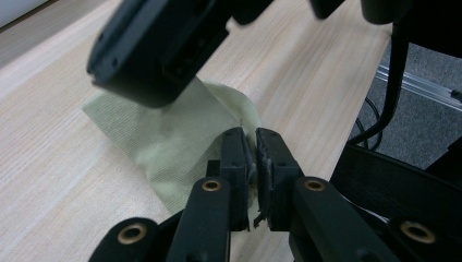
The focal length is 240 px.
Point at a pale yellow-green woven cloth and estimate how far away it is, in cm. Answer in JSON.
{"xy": [165, 135], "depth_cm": 10.2}
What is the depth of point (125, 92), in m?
0.071
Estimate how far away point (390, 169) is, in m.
0.321
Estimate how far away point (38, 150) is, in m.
0.131
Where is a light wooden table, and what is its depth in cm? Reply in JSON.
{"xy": [48, 164], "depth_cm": 12.7}
